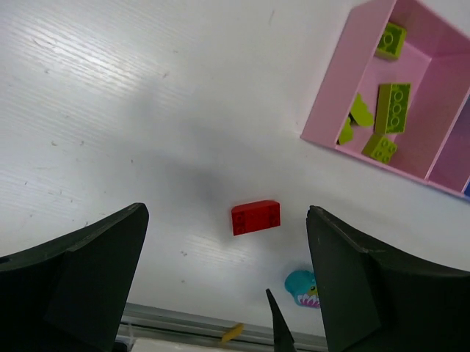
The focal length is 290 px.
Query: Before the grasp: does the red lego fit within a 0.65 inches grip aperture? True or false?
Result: false
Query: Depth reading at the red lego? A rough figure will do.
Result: 14 inches
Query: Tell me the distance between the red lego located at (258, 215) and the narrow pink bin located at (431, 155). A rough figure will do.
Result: 9 inches
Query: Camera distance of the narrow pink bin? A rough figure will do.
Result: 14 inches
